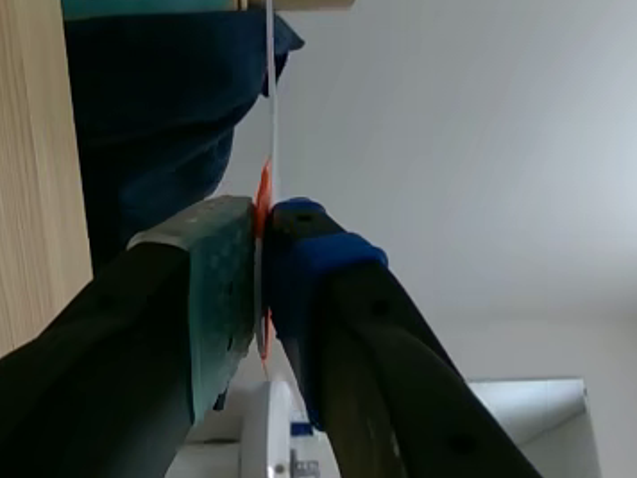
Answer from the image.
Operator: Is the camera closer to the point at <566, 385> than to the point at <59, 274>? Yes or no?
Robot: no
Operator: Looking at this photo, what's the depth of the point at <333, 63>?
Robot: Approximately 135 cm.
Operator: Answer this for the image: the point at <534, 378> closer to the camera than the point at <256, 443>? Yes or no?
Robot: no
